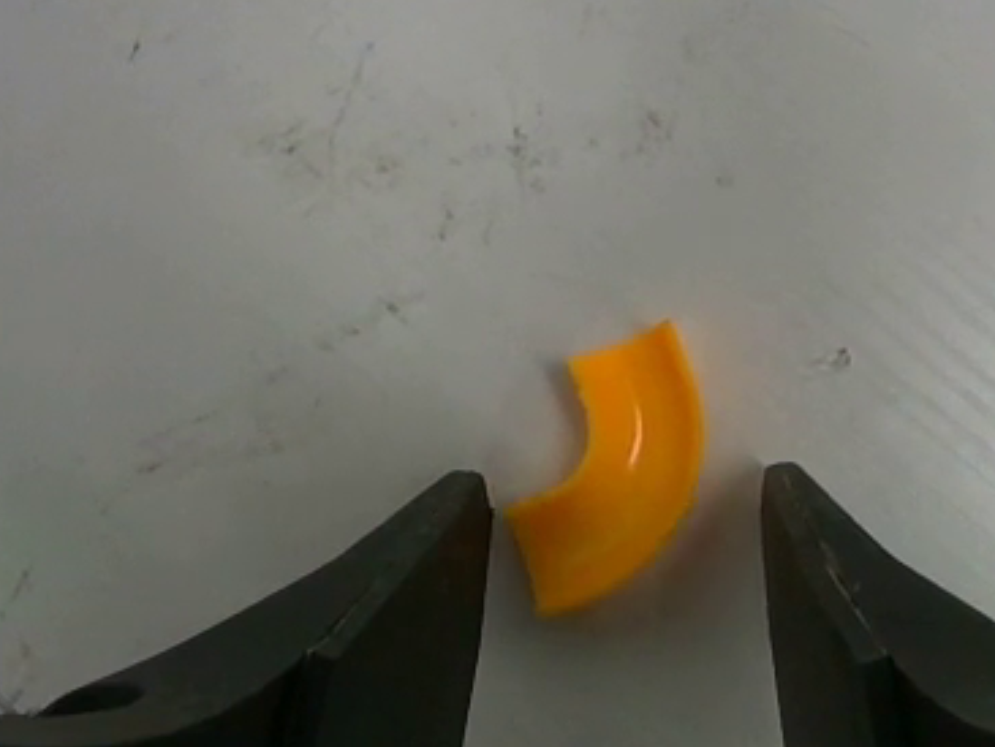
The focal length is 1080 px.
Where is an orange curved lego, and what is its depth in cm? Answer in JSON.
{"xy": [591, 533], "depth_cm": 14.8}
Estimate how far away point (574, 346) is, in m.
0.154
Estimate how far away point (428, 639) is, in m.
0.113
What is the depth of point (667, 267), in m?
0.155
